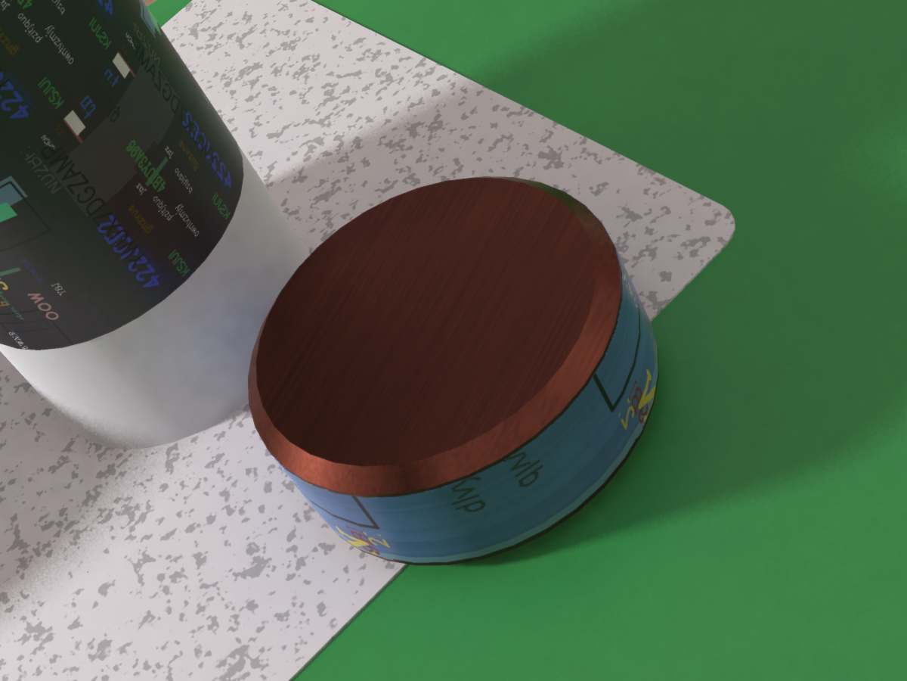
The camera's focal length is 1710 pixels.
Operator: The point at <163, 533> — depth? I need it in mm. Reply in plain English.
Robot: Roughly 396 millimeters.
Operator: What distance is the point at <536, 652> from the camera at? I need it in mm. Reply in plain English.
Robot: Around 337 millimeters.
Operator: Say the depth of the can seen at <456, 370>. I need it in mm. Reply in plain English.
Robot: Approximately 344 millimeters.
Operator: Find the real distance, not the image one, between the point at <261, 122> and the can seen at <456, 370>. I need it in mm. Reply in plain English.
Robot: It's about 163 millimeters.
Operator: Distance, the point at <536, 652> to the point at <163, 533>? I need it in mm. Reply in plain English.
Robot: I get 103 millimeters.
